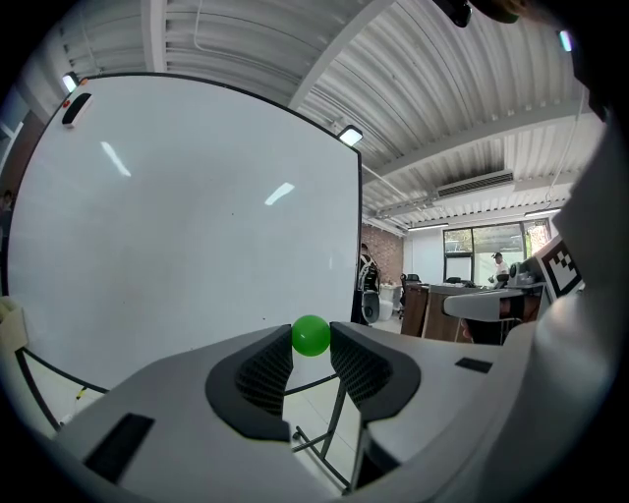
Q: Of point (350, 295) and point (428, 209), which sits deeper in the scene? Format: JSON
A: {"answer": "point (428, 209)"}
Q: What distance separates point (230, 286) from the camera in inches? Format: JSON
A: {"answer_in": 11.5}
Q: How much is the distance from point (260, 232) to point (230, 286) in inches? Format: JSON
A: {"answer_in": 5.5}
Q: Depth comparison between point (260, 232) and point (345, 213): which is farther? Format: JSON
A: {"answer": "point (345, 213)"}
